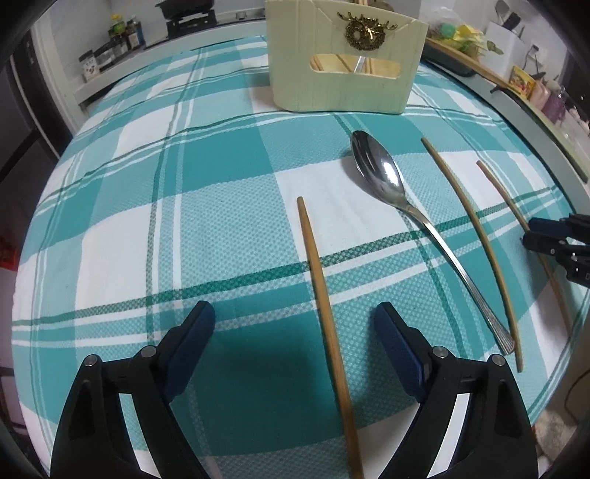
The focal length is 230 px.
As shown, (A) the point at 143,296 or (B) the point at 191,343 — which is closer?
(B) the point at 191,343

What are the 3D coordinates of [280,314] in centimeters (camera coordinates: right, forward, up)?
(-0.6, 11.2, -3.6)

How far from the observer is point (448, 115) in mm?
227

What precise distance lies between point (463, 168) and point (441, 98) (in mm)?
197

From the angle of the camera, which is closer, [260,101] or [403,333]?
[403,333]

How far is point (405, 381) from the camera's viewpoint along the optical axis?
69mm

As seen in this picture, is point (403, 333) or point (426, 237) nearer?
point (403, 333)

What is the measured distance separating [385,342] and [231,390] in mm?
78

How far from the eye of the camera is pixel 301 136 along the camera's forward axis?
18.2 centimetres

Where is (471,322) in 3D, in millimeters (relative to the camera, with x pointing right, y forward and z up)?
(112, 104, -50)

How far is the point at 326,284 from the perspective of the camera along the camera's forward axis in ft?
0.39

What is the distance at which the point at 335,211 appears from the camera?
5.60 inches

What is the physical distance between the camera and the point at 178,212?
143 mm

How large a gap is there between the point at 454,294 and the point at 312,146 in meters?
0.15

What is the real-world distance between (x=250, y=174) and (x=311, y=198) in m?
0.05

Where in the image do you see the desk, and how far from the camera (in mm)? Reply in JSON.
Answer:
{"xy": [221, 236], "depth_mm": 134}

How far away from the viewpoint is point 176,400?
0.09m

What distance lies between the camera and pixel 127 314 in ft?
0.36

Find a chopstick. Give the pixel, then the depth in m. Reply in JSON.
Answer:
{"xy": [321, 287], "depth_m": 0.118}
